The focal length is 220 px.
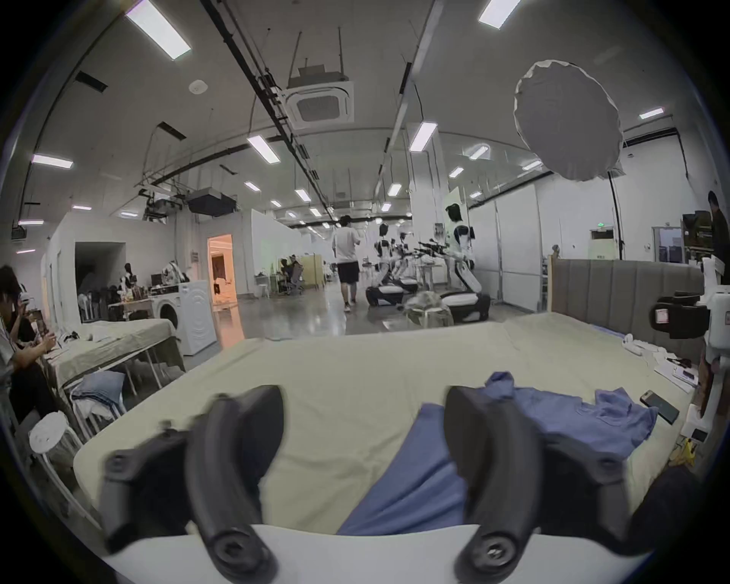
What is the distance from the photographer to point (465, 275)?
2.618m

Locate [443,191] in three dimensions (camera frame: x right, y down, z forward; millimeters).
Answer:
(2319, -3018, 5700)

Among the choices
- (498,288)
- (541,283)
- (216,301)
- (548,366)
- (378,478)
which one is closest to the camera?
(378,478)

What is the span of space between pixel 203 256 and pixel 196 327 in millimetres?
5821

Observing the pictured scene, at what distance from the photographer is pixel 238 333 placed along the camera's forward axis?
117.79 inches

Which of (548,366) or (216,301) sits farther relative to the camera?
(216,301)

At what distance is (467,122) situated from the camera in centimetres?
484.9

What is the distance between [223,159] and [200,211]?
2.155 m

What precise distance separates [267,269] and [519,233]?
7.531 meters

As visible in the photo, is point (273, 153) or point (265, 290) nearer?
point (273, 153)

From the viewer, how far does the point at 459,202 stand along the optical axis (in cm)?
331.1

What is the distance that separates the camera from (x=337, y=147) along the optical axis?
20.960 ft

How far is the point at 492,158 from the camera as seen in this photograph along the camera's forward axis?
6498 millimetres

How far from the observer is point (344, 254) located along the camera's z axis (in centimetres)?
398.2

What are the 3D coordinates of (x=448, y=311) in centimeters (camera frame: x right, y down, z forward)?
(65.0, 14.6, 161.7)

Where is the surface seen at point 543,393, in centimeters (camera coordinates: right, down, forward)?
(48.0, 27.1, 40.7)

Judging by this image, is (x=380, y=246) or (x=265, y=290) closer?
(x=380, y=246)

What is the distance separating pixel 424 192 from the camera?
5789 millimetres

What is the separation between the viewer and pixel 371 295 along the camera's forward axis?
4038 mm

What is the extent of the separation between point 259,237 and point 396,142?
570.7 centimetres

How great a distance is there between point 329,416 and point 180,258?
780.4cm

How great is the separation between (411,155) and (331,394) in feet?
22.575

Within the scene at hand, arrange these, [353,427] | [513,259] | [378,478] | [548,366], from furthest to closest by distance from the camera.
[513,259], [548,366], [353,427], [378,478]
